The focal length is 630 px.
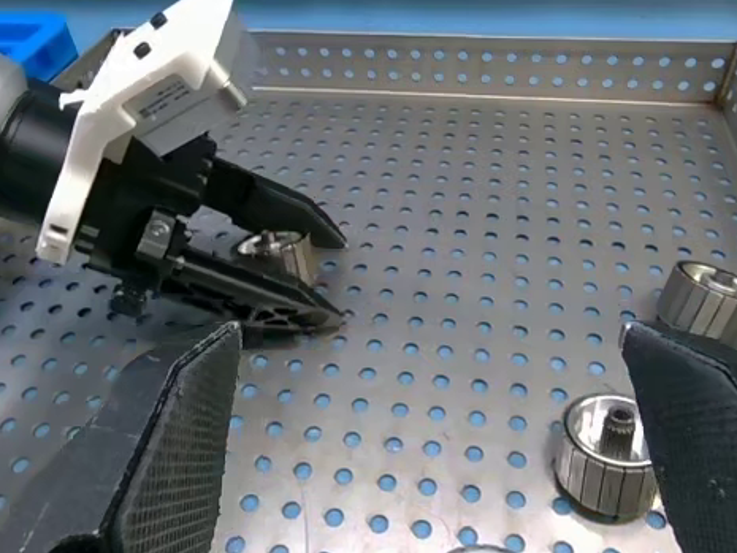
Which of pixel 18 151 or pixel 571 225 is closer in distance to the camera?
pixel 18 151

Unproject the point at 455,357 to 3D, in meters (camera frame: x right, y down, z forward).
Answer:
(0.035, 0.034, 0.258)

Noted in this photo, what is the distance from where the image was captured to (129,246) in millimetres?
233

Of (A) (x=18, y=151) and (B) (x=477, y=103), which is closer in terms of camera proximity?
(A) (x=18, y=151)

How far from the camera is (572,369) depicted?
0.25 metres

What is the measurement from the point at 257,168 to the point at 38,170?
0.16m

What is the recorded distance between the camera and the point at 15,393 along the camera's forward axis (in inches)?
9.84

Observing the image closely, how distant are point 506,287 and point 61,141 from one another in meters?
0.19

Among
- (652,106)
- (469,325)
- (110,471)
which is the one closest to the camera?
(110,471)

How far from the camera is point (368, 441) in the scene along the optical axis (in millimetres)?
231

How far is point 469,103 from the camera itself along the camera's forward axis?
0.40m

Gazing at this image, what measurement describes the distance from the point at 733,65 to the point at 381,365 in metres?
0.28

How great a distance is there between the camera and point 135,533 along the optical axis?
6.0 cm

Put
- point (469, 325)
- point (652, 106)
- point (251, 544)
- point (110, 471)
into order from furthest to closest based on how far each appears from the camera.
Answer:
point (652, 106) → point (469, 325) → point (251, 544) → point (110, 471)

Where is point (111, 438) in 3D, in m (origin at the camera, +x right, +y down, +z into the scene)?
(-0.027, 0.017, 0.066)

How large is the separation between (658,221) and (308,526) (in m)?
0.22

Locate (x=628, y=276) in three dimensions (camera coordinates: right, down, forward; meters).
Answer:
(0.117, 0.000, 0.284)

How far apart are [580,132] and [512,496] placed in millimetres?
231

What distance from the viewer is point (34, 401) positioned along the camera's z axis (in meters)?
0.25

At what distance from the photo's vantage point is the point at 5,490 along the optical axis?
22.0 centimetres

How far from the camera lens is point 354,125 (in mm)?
385

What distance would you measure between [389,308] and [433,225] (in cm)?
5.8

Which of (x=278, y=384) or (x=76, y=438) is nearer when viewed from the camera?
(x=76, y=438)
